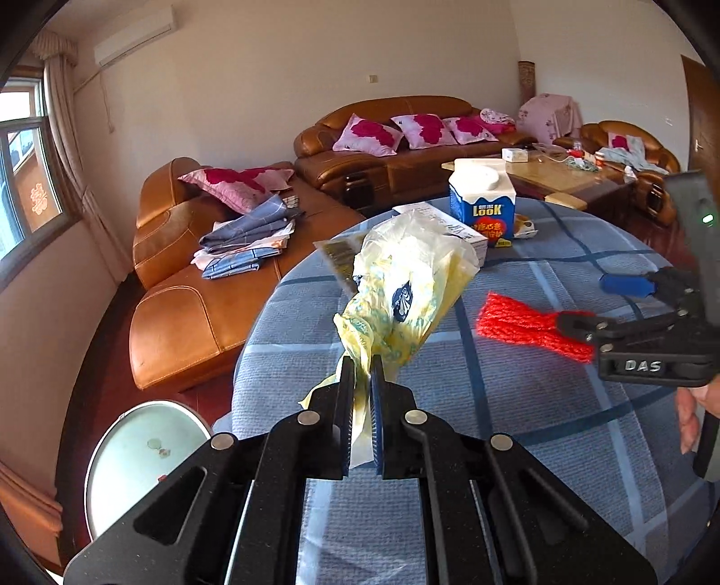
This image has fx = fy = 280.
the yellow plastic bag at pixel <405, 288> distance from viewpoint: 0.12 metres
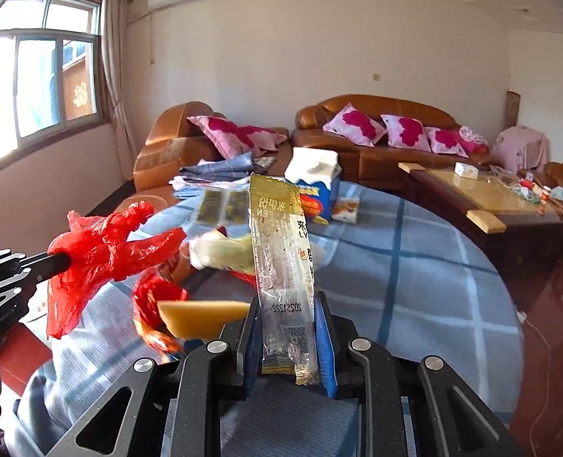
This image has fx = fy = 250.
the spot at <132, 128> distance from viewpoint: 2.34 metres
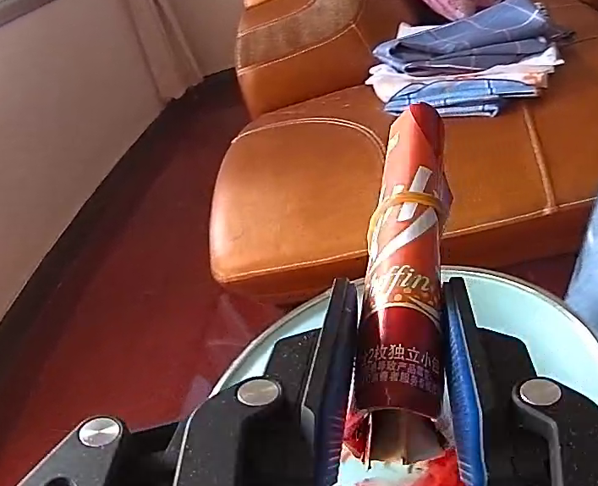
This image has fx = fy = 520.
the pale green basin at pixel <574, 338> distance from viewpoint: 0.24 metres
